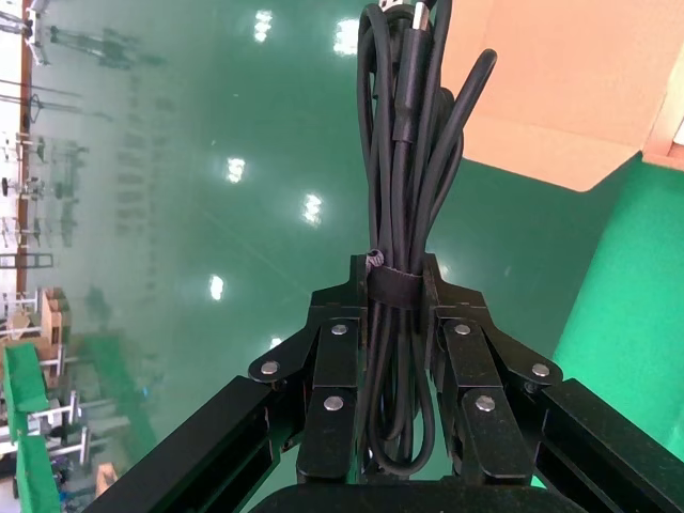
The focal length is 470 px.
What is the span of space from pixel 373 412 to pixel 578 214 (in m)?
0.353

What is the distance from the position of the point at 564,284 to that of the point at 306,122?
0.439 metres

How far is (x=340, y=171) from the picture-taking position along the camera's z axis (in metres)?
0.649

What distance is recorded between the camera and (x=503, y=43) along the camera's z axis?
0.434m

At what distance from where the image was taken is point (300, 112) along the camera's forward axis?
0.707 meters

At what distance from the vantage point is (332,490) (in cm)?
6.9

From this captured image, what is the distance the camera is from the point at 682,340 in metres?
0.367

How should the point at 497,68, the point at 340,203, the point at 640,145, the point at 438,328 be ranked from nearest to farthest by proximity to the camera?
the point at 438,328 < the point at 640,145 < the point at 497,68 < the point at 340,203

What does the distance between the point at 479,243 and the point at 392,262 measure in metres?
0.377

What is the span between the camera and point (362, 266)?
156 millimetres

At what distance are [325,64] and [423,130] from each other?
22.24 inches

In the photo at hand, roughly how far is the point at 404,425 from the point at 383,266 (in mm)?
57

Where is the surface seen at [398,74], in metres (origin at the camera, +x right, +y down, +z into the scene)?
(0.018, -0.057, 0.144)

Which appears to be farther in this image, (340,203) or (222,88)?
(222,88)

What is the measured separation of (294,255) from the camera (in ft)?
2.450

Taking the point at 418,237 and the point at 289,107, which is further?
the point at 289,107

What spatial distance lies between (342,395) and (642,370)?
0.401 m

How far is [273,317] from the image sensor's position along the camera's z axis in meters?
0.806

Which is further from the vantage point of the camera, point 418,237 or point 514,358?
point 418,237

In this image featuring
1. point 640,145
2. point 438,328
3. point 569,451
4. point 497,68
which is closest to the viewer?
point 569,451

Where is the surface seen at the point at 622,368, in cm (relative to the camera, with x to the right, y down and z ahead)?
(25.2, 10.0, 40.1)

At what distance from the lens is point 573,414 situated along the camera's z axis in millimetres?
92

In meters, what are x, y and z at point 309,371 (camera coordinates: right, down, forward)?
(-0.008, 0.028, 0.114)
